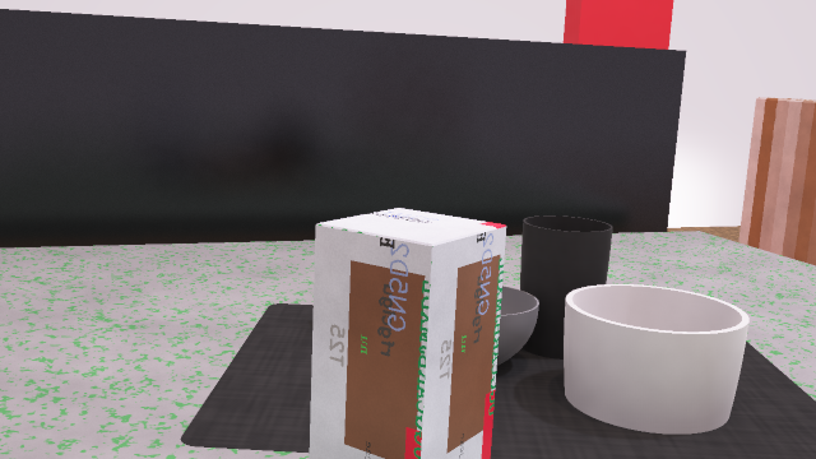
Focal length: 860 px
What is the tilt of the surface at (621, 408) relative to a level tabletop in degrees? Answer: 84
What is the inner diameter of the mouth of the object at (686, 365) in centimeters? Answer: 10.3
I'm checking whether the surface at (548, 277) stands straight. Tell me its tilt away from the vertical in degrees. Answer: 2
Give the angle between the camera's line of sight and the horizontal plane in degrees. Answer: 11
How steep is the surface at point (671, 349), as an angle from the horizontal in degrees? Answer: 88
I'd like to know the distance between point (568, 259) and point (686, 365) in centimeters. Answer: 13.7
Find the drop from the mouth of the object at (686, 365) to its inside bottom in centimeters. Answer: 6.0
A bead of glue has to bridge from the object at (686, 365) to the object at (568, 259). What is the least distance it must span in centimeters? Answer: 2.2
